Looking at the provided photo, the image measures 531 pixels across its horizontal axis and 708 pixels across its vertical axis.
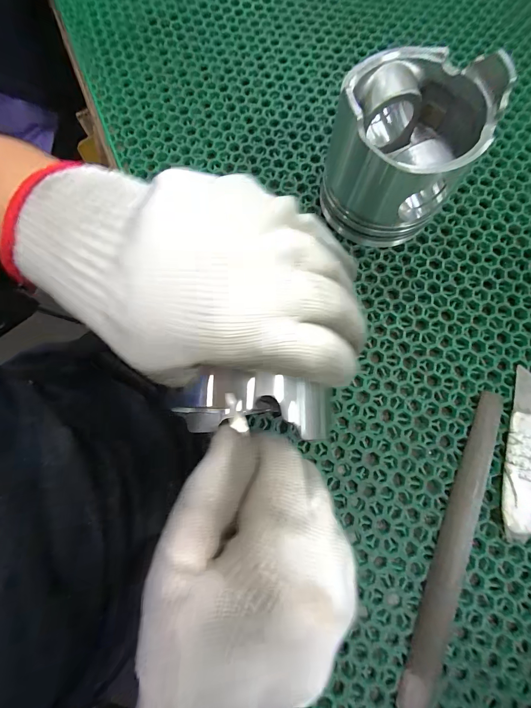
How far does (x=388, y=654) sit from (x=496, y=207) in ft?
1.082

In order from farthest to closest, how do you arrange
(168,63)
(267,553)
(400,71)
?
(168,63)
(400,71)
(267,553)

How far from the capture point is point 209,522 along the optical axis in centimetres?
10.7

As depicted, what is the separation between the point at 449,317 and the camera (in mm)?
227

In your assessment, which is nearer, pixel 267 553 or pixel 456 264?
pixel 267 553

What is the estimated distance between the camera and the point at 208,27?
0.282m

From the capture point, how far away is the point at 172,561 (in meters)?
0.103

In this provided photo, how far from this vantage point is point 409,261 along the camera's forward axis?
235mm

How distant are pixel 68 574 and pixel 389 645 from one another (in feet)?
0.694

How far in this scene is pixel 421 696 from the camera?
0.580 ft

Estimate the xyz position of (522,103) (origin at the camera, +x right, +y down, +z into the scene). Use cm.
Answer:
(22.4, -21.8, 26.2)

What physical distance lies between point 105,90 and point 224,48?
0.381ft

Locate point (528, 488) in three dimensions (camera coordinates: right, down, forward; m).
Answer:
(0.169, 0.086, 0.193)

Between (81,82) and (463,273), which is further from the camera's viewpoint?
(81,82)

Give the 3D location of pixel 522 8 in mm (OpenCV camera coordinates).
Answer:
(242, -324, 282)

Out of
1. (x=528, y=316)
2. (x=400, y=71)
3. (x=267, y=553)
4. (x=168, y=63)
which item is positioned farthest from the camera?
(x=168, y=63)

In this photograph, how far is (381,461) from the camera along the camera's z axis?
0.207 metres

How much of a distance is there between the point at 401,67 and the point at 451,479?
0.867 feet

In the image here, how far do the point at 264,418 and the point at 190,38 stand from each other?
36.1 centimetres

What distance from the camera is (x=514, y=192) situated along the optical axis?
0.807 feet

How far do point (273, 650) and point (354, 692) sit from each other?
0.151m

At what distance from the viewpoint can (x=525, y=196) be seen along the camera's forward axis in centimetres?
24.4
